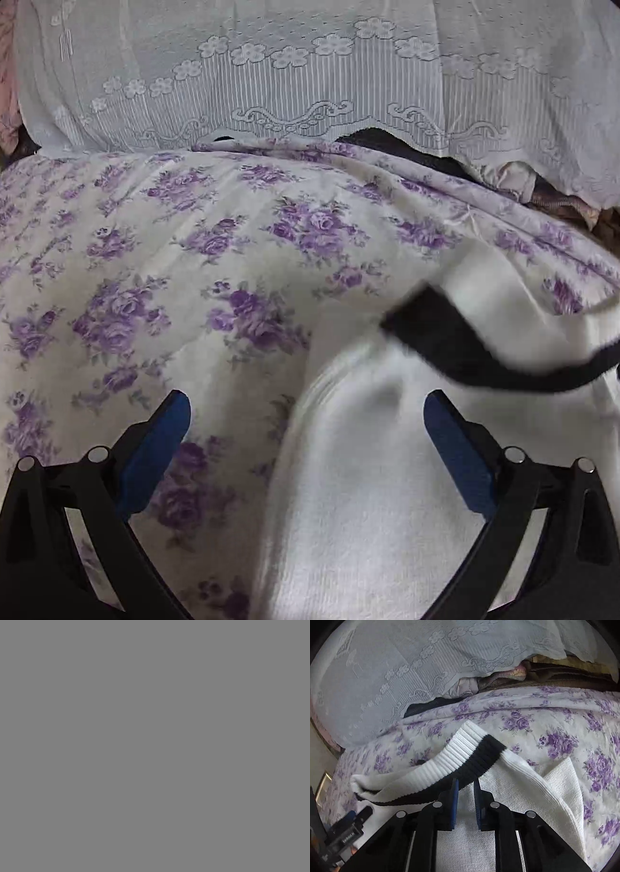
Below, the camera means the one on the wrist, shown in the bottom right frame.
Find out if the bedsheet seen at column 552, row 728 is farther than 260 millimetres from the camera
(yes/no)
no
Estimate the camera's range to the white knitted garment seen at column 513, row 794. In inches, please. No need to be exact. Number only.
5
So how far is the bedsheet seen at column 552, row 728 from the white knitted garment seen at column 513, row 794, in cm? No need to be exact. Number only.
12
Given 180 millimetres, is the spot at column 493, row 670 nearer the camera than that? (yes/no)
no
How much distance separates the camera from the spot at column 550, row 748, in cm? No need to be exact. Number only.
14
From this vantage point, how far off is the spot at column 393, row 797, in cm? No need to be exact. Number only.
16
